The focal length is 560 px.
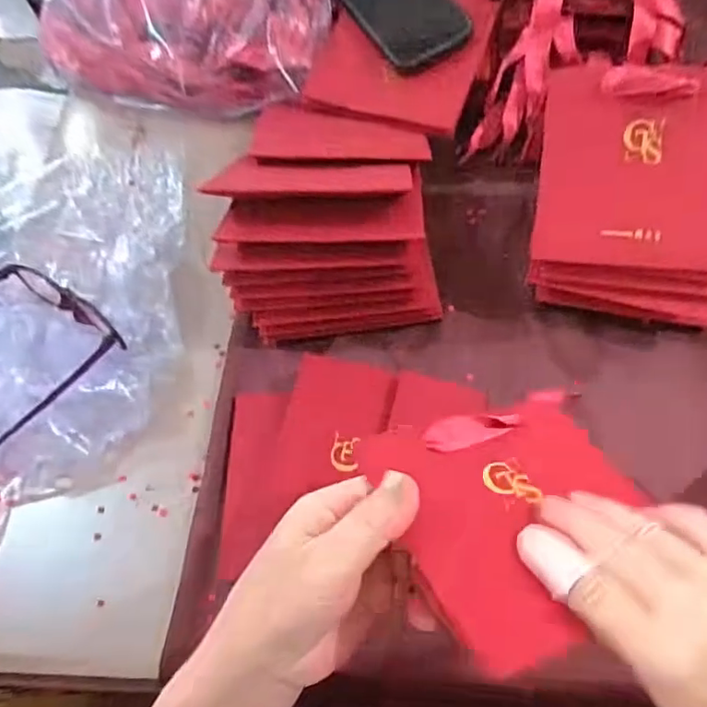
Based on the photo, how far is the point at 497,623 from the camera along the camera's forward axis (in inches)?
8.25

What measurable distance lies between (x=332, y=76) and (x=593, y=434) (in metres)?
0.389

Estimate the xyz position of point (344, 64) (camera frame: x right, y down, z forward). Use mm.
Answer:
(0, -245, 561)

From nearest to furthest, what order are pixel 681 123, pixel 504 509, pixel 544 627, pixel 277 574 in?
pixel 544 627 → pixel 277 574 → pixel 504 509 → pixel 681 123

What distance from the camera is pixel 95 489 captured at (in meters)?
0.417

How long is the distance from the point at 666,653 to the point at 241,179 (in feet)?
1.322

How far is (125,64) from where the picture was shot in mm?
599

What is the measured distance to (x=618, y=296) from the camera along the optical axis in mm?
429

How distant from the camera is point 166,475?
1.382 feet

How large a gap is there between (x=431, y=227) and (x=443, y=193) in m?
0.041

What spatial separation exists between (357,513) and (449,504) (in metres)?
0.050

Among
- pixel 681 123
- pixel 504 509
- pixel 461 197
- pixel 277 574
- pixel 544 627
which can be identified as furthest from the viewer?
pixel 461 197

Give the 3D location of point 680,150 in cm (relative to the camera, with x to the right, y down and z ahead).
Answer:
(23.6, -14.1, 40.2)

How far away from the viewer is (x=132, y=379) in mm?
441

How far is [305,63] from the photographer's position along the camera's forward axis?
562mm

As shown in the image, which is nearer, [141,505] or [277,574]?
[277,574]

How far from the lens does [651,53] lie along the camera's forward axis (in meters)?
0.503

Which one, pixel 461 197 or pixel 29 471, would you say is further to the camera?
pixel 461 197

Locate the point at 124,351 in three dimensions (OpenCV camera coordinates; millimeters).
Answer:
(-165, 6, 452)

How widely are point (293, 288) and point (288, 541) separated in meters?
0.245

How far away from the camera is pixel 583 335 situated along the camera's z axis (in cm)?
43.6

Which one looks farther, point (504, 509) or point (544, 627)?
point (504, 509)

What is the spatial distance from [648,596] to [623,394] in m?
0.234
